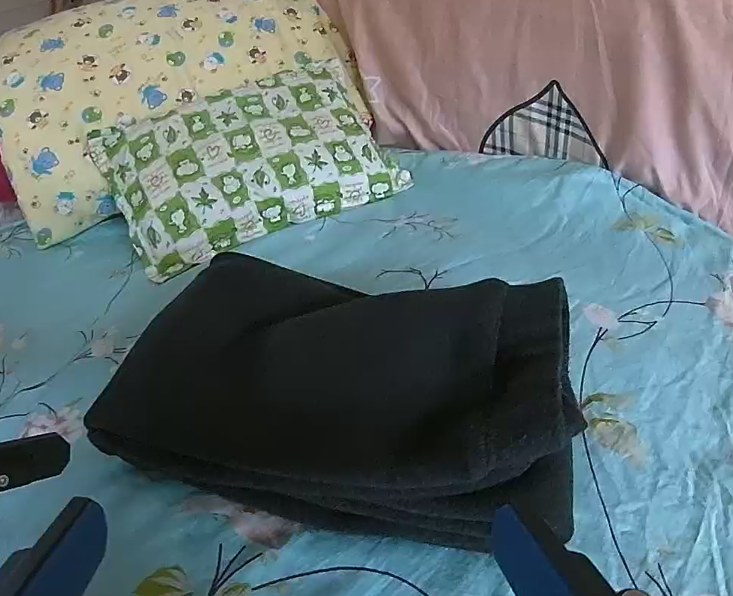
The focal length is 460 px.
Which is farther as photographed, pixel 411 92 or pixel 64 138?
pixel 411 92

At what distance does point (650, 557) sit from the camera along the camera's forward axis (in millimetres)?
161

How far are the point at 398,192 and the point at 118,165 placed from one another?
1.107 ft

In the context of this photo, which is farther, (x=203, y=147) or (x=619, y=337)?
(x=203, y=147)

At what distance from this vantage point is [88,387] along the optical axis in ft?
0.970

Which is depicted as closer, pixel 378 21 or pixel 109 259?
pixel 109 259

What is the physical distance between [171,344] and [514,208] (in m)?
0.378

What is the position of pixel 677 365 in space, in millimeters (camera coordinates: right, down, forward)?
(225, 37, 275)

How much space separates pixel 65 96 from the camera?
449mm

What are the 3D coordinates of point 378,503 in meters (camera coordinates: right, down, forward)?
(0.006, 0.083, 0.176)

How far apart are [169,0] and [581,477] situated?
2.408 ft

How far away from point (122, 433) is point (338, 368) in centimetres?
11.4

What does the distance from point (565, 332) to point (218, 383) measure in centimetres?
16.3

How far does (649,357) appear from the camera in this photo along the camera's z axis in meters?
0.284

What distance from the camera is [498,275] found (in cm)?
39.0

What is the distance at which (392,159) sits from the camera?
599 mm

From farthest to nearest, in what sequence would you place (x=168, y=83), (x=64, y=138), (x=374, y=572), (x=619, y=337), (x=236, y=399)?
(x=168, y=83)
(x=64, y=138)
(x=619, y=337)
(x=236, y=399)
(x=374, y=572)

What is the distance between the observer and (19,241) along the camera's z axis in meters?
0.480

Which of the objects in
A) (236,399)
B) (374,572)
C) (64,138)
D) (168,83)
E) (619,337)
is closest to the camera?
(374,572)

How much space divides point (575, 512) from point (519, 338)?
0.089 m

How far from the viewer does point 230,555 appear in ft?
0.586

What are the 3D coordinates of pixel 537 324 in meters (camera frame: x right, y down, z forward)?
(0.077, 0.010, 0.200)

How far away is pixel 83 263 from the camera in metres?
0.473
